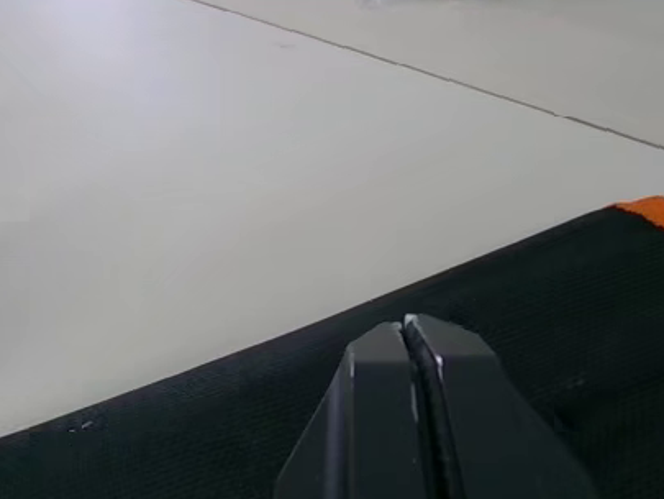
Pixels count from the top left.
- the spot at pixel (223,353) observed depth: 144 millimeters
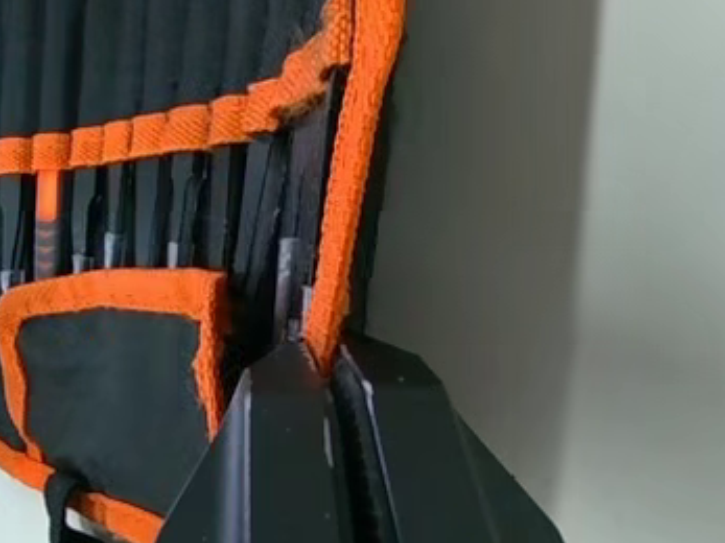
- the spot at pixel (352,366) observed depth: 84 millimeters
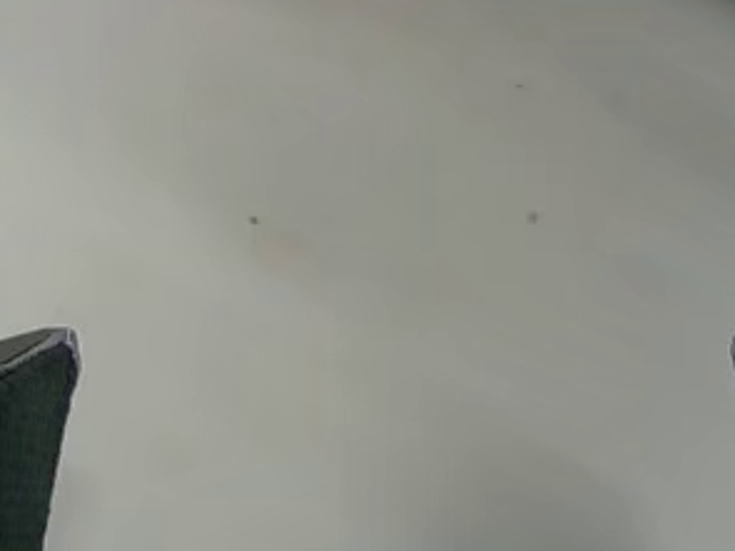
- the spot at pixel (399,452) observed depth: 135 millimeters
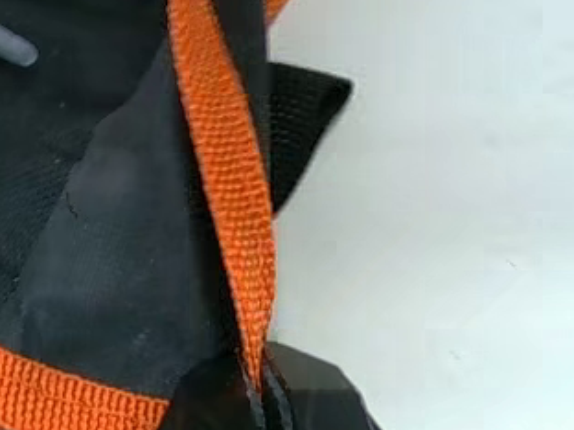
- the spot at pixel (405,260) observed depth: 116 millimeters
